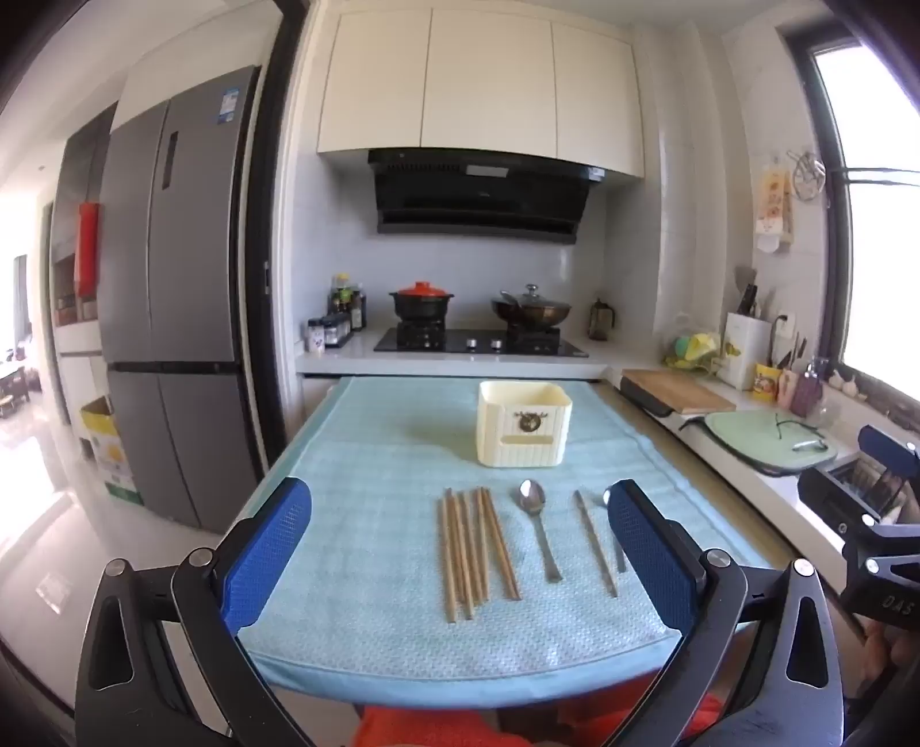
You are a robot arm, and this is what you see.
Tell me: the blue cloth or the metal spoon seen at (532, 496), which is nearer the camera? Answer in a sentence.
Answer:
The blue cloth is nearer.
Width across the cream utensil holder seen at (522, 418), please. Measure in cm. Tell me briefly.
Answer:
Roughly 16.1 cm.
How far does the chopstick seen at (442, 504) lie from the point of view of this shot? Measure in cm. Tell me briefly.
Answer:
Estimated at 51.6 cm.
How far into the scene is the cream utensil holder seen at (522, 418), counting from the camera? Measure in cm. Answer in a sentence.
Answer:
I'd say 58.9 cm.
Can you estimate how far the chopstick seen at (442, 504) is from the metal spoon seen at (532, 496)? Measure in cm. Tell me briefly.
Answer:
approx 13.7 cm
